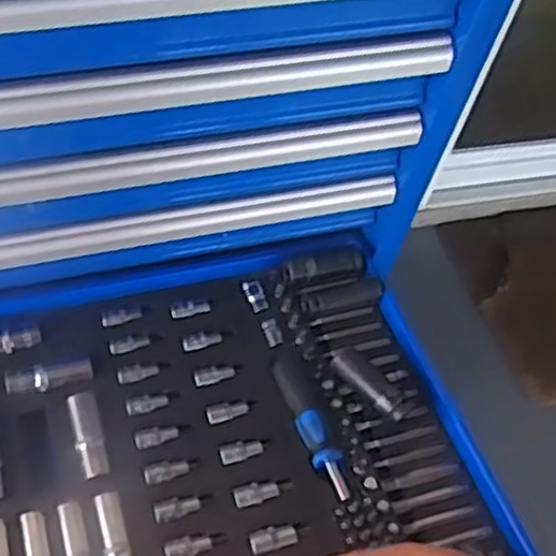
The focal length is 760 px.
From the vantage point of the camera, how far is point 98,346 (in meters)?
0.706

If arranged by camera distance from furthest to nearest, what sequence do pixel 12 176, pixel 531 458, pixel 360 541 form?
pixel 531 458 → pixel 12 176 → pixel 360 541

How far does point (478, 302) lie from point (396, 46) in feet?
3.453

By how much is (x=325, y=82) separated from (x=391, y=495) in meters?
0.364

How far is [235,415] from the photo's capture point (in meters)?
0.692

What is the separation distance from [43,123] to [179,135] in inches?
5.25

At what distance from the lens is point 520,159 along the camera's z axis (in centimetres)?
169.1

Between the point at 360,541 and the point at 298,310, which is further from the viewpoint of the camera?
the point at 298,310

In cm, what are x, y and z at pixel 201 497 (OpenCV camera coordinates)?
(-6.6, 18.4, 64.3)

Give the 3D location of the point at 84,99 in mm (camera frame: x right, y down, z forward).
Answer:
(-181, -167, 689)

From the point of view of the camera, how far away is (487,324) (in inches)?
63.66

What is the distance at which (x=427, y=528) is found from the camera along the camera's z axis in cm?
67.4

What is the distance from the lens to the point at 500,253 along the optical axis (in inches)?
64.97

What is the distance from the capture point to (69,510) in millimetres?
615

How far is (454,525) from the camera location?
0.677m

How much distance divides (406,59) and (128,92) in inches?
9.83

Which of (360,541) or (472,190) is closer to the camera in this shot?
(360,541)

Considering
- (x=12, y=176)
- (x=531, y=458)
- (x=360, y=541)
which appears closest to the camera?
(x=360, y=541)

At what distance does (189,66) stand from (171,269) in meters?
0.213

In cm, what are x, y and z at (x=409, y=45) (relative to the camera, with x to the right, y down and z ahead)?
(10.7, -19.3, 65.1)

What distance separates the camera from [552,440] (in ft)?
4.878

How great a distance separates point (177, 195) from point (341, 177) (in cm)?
17.3

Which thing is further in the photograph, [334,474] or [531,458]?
[531,458]
